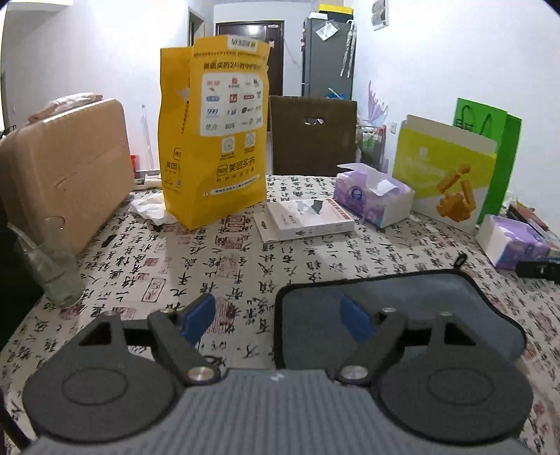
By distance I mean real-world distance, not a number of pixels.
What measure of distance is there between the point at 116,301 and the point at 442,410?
1.176 ft

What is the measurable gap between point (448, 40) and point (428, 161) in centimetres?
112.7

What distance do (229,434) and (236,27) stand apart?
5.077 meters

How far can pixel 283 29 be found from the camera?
3517 millimetres

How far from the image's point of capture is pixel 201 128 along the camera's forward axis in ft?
1.140

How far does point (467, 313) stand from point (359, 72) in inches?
112.57

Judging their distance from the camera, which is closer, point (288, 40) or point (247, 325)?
point (247, 325)

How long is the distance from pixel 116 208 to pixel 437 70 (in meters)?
1.610

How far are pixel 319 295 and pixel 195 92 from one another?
1.064 ft

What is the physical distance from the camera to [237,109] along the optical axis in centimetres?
35.3

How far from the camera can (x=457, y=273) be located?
1.076ft

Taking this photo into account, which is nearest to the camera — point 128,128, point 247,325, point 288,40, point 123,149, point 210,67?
point 247,325

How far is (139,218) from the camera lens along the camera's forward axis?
18.38 inches

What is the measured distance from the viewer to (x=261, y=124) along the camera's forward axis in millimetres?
420

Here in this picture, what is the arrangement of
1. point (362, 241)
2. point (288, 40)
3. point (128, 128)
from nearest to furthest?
point (362, 241) → point (128, 128) → point (288, 40)

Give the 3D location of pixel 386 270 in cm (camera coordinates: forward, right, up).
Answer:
(35.8, 15.8, -5.4)

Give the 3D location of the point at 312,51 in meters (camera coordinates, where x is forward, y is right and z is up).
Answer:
(2.434, 0.382, 2.068)

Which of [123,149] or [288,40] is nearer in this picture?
[123,149]

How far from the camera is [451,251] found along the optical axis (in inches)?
15.66

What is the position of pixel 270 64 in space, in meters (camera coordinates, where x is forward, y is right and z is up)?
(3.905, -0.146, 2.976)

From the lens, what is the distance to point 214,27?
345.7cm

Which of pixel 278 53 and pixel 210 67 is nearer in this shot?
pixel 210 67

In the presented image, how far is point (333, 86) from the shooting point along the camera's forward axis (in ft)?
8.715
